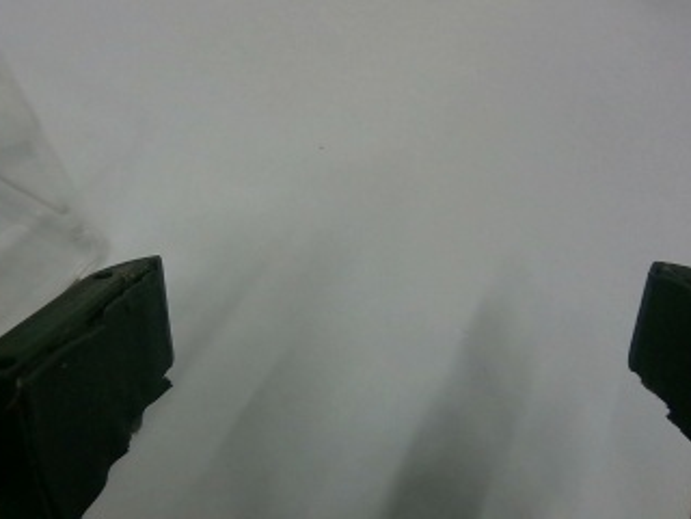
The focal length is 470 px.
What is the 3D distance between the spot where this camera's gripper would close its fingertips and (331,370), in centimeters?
3.5

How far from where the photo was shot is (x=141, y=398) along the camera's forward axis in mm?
79

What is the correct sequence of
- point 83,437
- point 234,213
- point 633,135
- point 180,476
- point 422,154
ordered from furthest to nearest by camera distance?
point 633,135
point 422,154
point 234,213
point 180,476
point 83,437

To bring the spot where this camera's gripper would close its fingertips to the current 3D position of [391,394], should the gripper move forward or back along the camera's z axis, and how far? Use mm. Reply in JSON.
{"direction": "forward", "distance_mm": 19}

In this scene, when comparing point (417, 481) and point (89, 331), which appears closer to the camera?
point (89, 331)

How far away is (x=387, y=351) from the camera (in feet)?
0.452

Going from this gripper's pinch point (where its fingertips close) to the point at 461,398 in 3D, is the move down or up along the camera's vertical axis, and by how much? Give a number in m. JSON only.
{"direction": "down", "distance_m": 0.032}

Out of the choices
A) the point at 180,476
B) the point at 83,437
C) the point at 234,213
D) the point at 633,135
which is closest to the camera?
the point at 83,437

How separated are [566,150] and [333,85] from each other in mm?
100

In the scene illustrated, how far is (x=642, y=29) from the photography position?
0.246 m

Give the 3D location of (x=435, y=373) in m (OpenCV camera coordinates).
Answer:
(0.026, 0.033, 0.137)

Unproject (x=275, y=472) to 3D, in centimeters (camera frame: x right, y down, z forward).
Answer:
(-1.8, 5.4, 11.8)

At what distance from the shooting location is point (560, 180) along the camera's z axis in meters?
0.182

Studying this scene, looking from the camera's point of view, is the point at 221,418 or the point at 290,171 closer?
the point at 221,418

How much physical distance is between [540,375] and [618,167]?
0.340 feet

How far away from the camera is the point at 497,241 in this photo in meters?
0.163

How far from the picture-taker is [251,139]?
0.561ft

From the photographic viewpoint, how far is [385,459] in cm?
12.3

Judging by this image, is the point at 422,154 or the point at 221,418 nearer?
the point at 221,418

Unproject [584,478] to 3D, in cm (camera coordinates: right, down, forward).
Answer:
(6.6, 6.1, 12.7)

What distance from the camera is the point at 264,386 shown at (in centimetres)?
12.8

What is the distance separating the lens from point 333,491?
11.8 centimetres

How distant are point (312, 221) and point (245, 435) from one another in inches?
2.74

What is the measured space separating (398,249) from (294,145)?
5.5 centimetres

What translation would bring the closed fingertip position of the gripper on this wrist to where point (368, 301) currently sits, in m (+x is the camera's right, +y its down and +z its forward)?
(-0.005, 0.005, 0.031)

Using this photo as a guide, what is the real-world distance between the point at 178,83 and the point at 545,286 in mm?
154

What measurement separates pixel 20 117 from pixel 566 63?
0.755 feet
